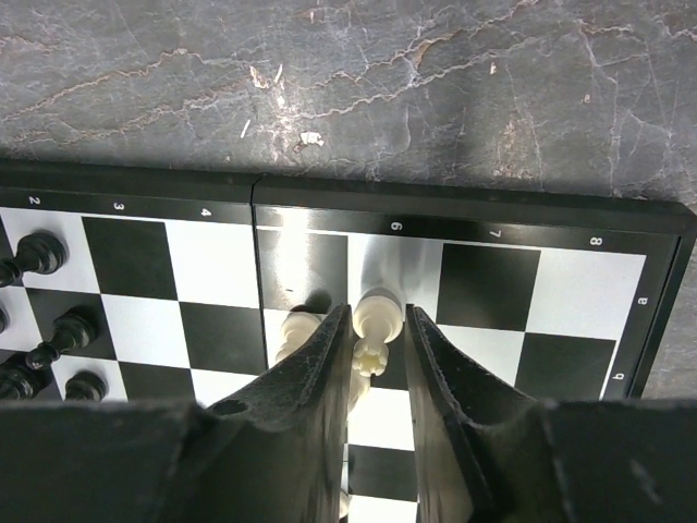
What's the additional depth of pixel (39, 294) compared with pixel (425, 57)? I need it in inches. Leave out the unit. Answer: 1.9
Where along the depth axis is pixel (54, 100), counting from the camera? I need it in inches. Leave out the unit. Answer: 6.8
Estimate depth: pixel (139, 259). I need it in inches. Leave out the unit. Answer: 6.9
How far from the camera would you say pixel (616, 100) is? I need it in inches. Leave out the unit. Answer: 5.5
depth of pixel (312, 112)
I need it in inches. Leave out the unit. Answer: 6.2
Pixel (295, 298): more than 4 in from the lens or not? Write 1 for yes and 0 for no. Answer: 1
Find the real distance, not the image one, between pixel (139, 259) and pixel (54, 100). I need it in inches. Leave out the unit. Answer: 2.5
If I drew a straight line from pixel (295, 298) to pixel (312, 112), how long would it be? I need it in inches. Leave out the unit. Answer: 2.5
